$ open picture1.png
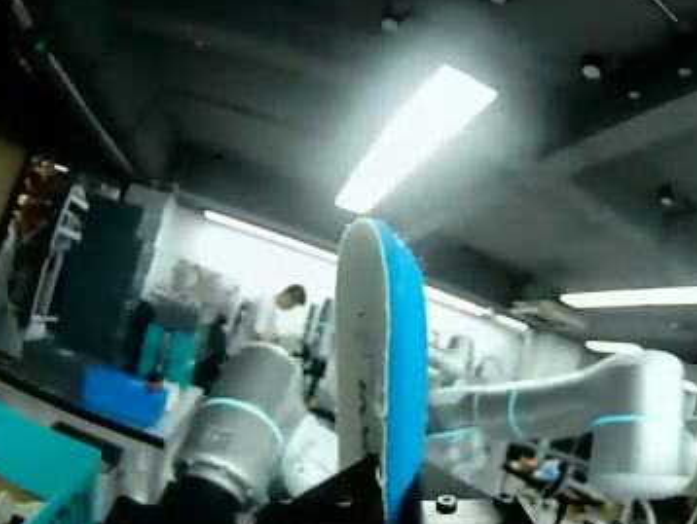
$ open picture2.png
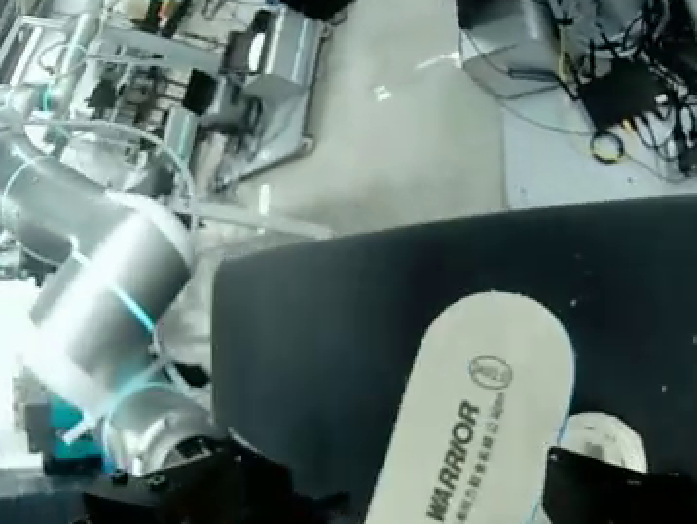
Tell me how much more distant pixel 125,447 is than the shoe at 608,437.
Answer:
about 7 cm
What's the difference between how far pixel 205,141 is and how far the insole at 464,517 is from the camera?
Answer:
about 273 cm
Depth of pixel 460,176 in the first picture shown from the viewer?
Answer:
about 327 cm
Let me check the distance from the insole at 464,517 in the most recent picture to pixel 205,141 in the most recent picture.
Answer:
about 312 cm
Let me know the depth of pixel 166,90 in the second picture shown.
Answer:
about 303 cm
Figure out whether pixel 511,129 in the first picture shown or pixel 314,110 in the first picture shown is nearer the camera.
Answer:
pixel 511,129 in the first picture shown
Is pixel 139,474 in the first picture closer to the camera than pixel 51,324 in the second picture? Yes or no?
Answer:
no
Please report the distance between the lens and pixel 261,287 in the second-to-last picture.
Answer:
about 466 cm
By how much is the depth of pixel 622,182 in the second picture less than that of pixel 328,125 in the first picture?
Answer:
251 cm
